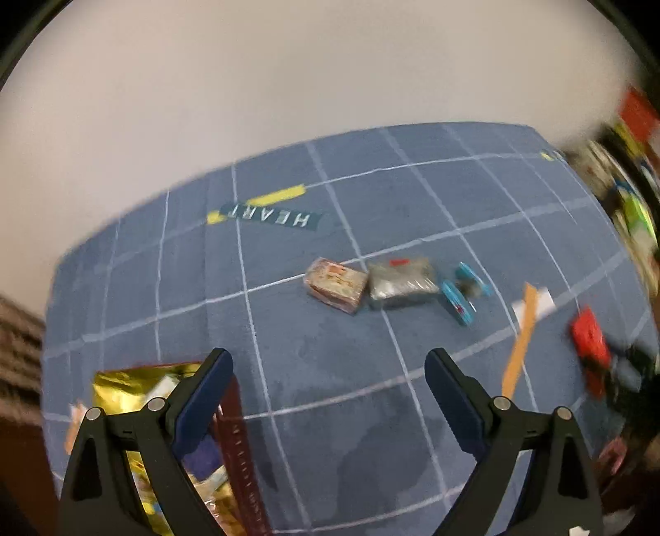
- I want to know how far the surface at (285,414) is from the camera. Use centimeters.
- 20.1 cm
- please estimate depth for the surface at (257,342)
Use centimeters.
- 23.3 cm
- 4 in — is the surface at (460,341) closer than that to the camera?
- no
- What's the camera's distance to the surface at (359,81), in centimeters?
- 28.9 cm
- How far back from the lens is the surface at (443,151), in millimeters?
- 330 mm
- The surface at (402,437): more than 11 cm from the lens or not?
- yes
